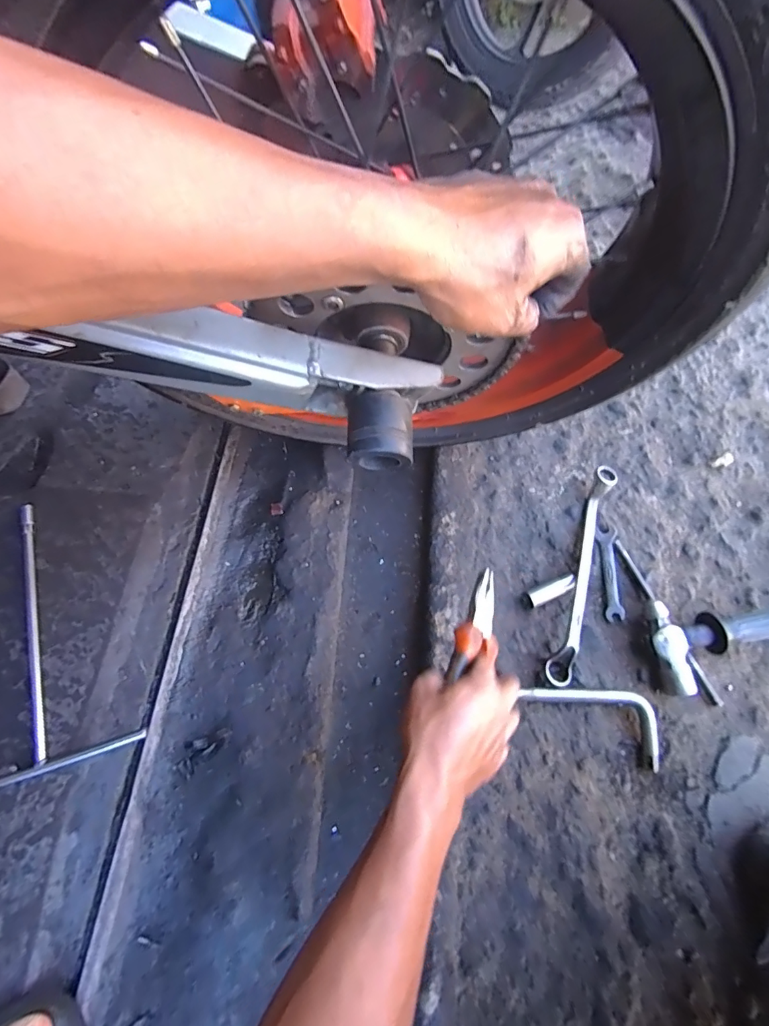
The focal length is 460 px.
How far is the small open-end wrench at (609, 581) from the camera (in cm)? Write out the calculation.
Edges: (606, 530), (615, 621)
Actual size parallel to the image plane ≈ 11.8 cm
Apparent size = √((615 − 606)² + (621 − 530)²) = 91 px
Depth = focal length × actual size ÷ apparent size = 460 × 11.8 ÷ 91 = 59.6 cm
